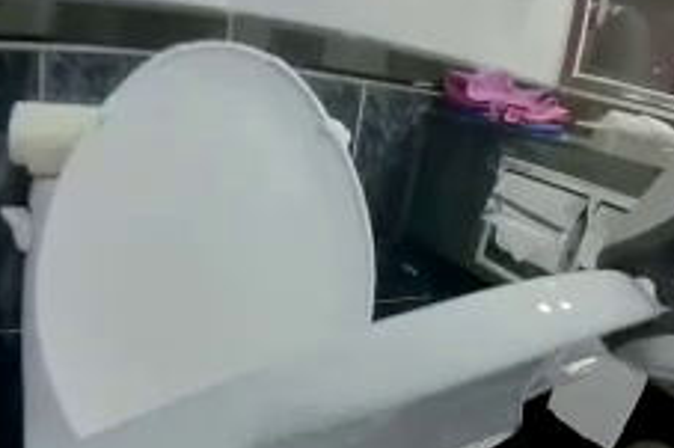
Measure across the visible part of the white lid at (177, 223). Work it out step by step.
Actual size ≈ 33.2 cm
Opposite edges: (33, 280), (348, 157)
Apparent size = √((348 - 33)² + (280 - 157)²) = 338 px
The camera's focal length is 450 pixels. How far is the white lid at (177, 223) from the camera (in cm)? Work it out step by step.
Distance from the camera = focal length · actual size / apparent size = 450 · 33.2 / 338 = 44.2 cm
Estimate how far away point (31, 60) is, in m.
0.48
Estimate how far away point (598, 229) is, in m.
0.47
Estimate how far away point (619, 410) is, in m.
0.44
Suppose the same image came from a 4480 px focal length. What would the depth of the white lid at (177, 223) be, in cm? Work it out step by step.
Distance from the camera = focal length · actual size / apparent size = 4480 · 33.2 / 338 = 440.0 cm
